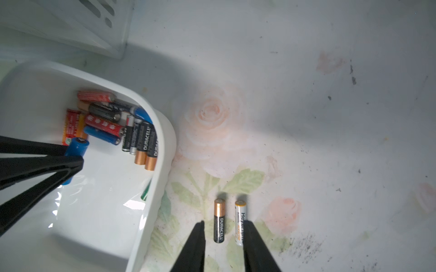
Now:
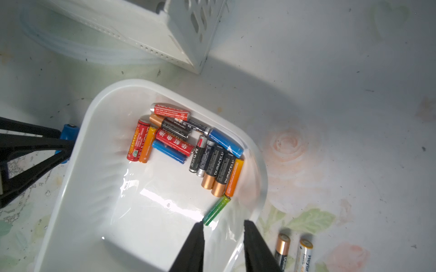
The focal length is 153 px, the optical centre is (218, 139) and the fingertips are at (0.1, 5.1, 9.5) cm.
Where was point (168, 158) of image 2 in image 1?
[102, 141]
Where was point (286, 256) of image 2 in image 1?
[224, 218]
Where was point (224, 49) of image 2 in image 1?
[140, 33]
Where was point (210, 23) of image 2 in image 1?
[118, 9]
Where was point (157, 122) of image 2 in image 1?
[85, 108]
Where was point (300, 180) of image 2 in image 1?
[227, 144]
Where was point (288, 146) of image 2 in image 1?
[211, 114]
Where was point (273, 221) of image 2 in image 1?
[210, 188]
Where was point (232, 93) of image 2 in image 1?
[153, 73]
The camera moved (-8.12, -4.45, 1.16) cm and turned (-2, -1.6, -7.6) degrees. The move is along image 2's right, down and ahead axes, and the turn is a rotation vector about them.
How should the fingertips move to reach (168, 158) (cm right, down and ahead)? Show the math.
Match in image 1: (102, 141)
Lens distortion: small
Corrected for the turn = (102, 141) rotated by (2, 1.6, 7.6) degrees = (109, 121)
Shift in x = 109 - 168 = -59 px
Pixels from centre = 109 - 218 = -109 px
Depth = (focal length * move right - pixels from centre * move ahead) / shift = (153 * (-8.12) - (-109) * 1.16) / (-59) = (-1242.36 - (-126.44)) / (-59) = -1115.92 / (-59) = 18.9 cm
Right of the camera = (x - centre x) * depth / focal length = (168 - 218) * 18.9 / 153 = -6.2 cm
Down from the camera = (y - centre y) * depth / focal length = (158 - 139) * 18.9 / 153 = 2.3 cm
Offset = (right, down, depth) - fingertips = (-6.2, 2.3, 18.9) - (0.1, 5.1, 9.5) = (-6.3, -2.8, 9.4) cm
Between the fingers? no
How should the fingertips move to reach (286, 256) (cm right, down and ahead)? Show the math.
Match in image 1: (224, 218)
Lens distortion: small
Corrected for the turn = (224, 218) rotated by (2, 1.6, 7.6) degrees = (218, 212)
Shift in x = 218 - 286 = -68 px
Pixels from centre = 218 - 218 = 0 px
Depth = (focal length * move right - pixels from centre * move ahead) / shift = (153 * (-8.12) - 0 * 1.16) / (-68) = (-1242.36 - 0) / (-68) = -1242.36 / (-68) = 18.3 cm
Right of the camera: about 8.1 cm
Down from the camera: about 13.1 cm
Offset = (right, down, depth) - fingertips = (8.1, 13.1, 18.3) - (0.1, 5.1, 9.5) = (8.0, 8.0, 8.8) cm
Between the fingers? no
